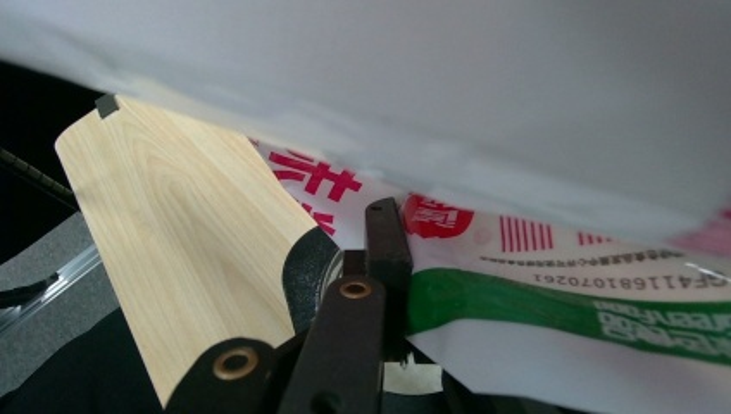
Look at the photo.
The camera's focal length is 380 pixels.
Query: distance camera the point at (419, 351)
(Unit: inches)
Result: 2.7 in
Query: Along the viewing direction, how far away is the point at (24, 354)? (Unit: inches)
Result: 42.2 in
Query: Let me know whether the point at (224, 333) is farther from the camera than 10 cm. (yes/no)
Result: Yes
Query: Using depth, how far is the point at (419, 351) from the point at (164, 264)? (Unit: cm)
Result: 23.7 cm
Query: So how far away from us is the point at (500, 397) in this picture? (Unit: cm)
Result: 5.4 cm
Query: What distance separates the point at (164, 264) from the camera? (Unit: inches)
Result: 10.0 in
